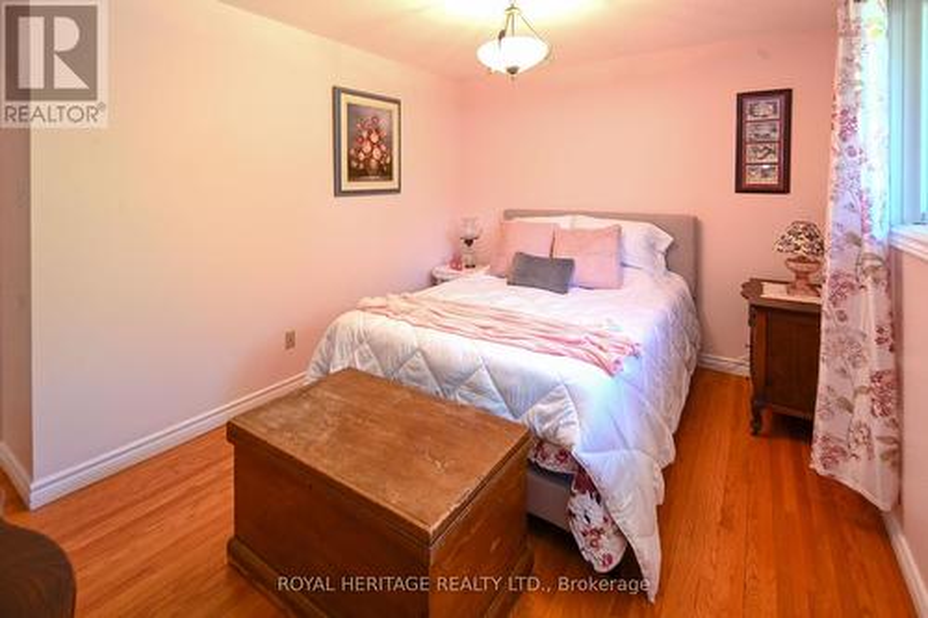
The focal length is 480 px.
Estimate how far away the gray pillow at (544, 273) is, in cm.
295.6
